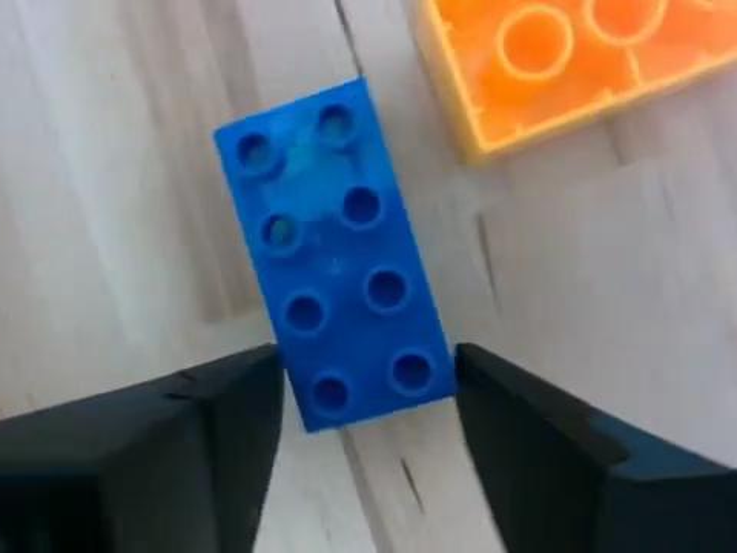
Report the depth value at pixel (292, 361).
about 85 millimetres
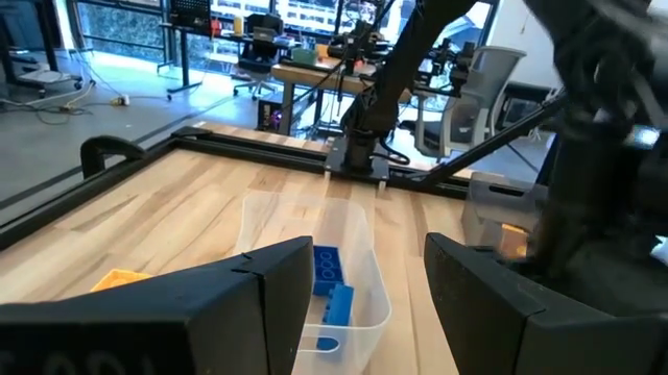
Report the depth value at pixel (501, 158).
about 3437 millimetres
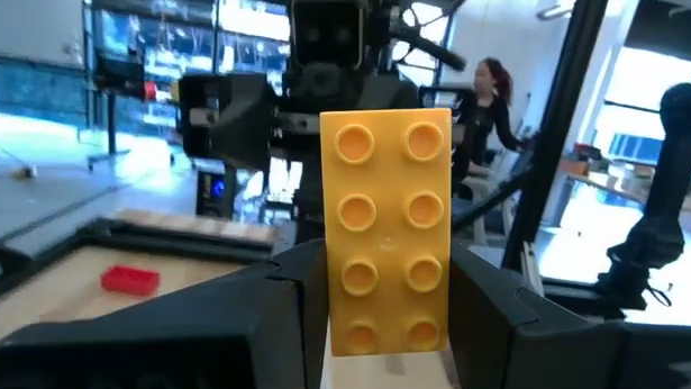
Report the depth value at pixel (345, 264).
about 98 millimetres
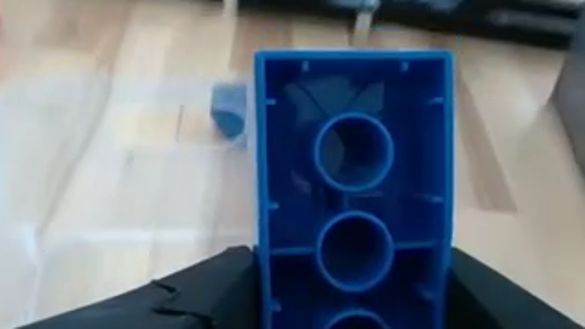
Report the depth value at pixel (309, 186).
about 103 millimetres
